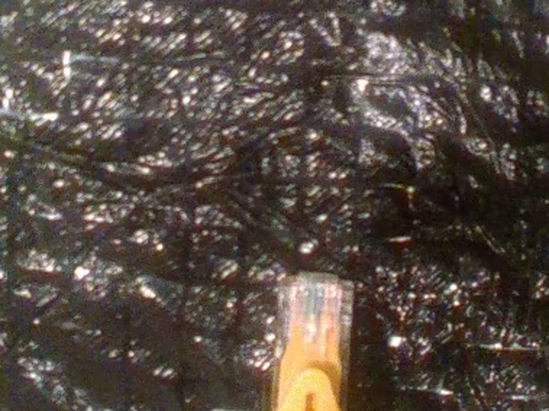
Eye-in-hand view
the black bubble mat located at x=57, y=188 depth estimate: 14.4 centimeters
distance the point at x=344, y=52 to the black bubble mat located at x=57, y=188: 5.1 centimeters
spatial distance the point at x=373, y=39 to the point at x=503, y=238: 3.9 centimeters
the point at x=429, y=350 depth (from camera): 14.9 centimeters
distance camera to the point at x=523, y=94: 14.1 centimeters
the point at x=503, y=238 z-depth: 14.5 centimeters
